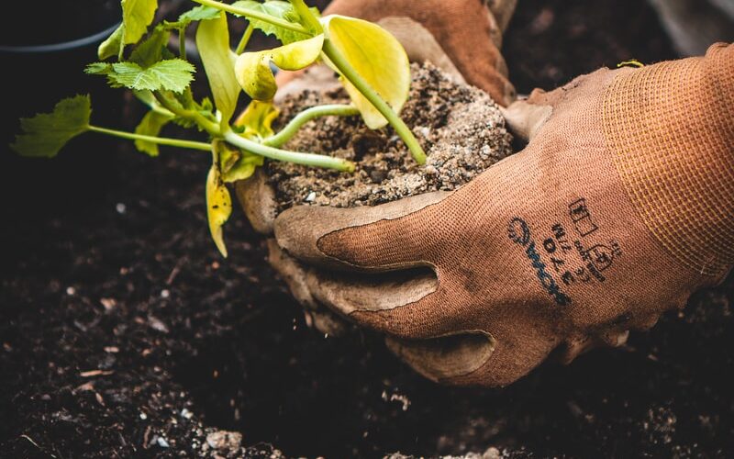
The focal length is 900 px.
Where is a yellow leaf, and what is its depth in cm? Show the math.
Position in the image: (371, 63)
Opposite edges: (346, 16), (396, 112)
Apparent span = √((396 - 346)² + (112 - 16)²) = 108 px
True span ≈ 4.7 cm
Depth = focal length · true span / apparent span = 900 · 4.7 / 108 = 39.2 cm
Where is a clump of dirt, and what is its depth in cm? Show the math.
Position in the image: (385, 155)
Opposite edges: (270, 172), (503, 120)
Apparent span = √((503 - 270)² + (172 - 120)²) = 239 px
True span ≈ 10.7 cm
Depth = focal length · true span / apparent span = 900 · 10.7 / 239 = 40.3 cm
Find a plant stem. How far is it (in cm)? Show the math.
Position in the image: (288, 154)
Opposite edges: (225, 139), (353, 169)
Apparent span = √((353 - 225)² + (169 - 139)²) = 131 px
True span ≈ 5.8 cm
Depth = focal length · true span / apparent span = 900 · 5.8 / 131 = 39.8 cm
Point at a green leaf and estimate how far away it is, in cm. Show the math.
Position in the image: (218, 65)
Opposite edges: (210, 20), (228, 123)
Apparent span = √((228 - 210)² + (123 - 20)²) = 105 px
True span ≈ 4.4 cm
Depth = focal length · true span / apparent span = 900 · 4.4 / 105 = 37.7 cm
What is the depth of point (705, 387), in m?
0.409
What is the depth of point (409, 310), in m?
0.368
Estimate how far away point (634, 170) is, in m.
0.334
